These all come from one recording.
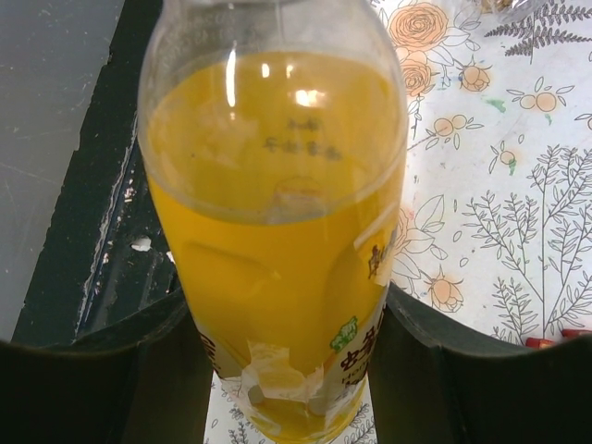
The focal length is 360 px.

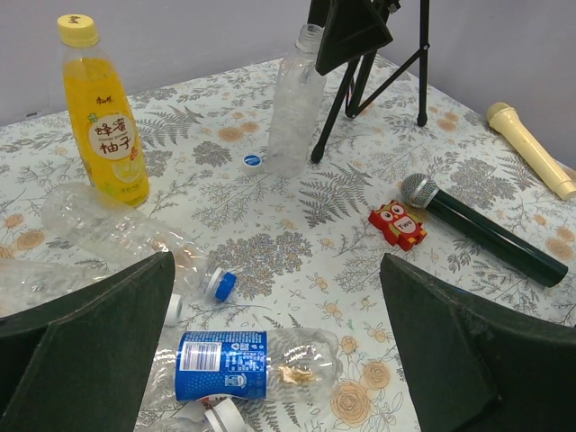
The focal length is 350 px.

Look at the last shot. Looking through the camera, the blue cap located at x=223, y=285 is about 15 in away.
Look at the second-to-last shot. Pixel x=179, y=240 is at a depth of 3 in.
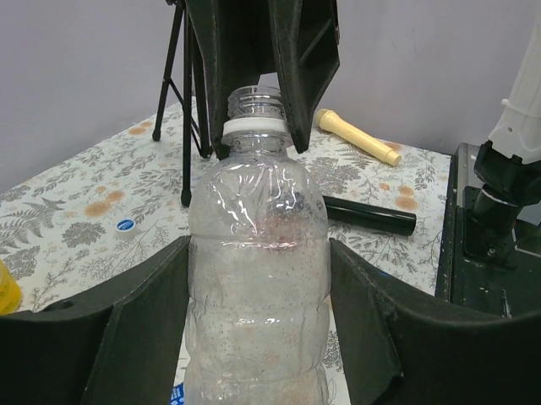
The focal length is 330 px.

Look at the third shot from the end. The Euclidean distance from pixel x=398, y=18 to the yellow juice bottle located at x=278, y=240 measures 10 in.
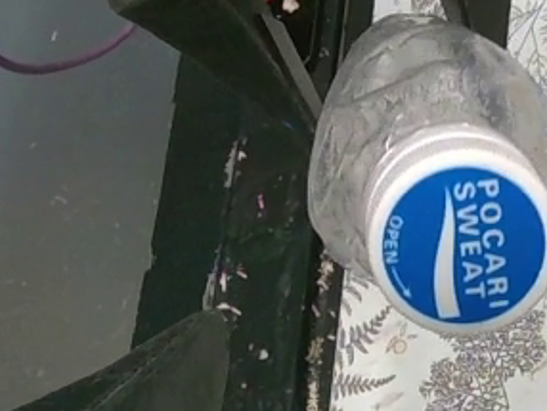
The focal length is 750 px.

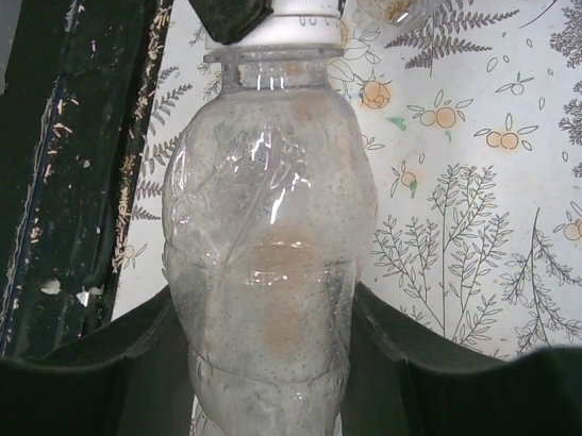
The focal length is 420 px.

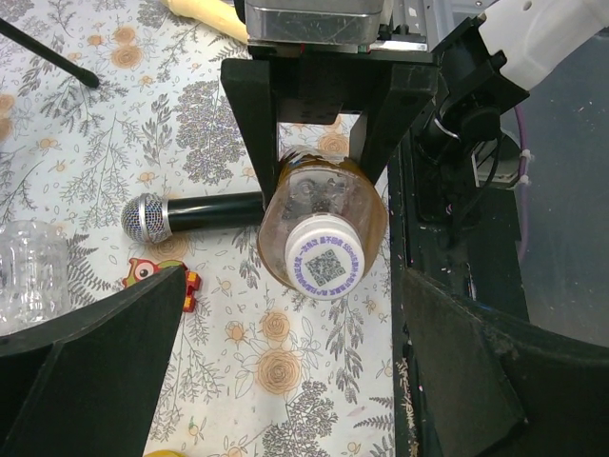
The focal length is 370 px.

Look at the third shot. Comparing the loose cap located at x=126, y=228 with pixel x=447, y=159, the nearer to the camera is the loose cap located at x=126, y=228.
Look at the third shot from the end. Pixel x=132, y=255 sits 20 in from the camera.
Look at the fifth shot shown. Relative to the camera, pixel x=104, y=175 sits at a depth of 12 in.
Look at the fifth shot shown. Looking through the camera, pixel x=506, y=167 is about 9 in away.
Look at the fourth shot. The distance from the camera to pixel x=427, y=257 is 4 in.
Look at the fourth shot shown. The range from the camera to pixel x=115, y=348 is 20 in.
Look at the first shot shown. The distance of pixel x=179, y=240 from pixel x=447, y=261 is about 7 in.
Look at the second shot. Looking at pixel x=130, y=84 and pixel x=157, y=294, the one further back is pixel x=130, y=84.
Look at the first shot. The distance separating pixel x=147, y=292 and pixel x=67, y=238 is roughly 3 in.
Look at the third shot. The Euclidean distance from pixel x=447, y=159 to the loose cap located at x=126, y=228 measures 26 in.
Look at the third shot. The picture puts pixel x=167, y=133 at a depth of 30 in.
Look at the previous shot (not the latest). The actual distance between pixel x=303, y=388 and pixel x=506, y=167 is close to 8 in.
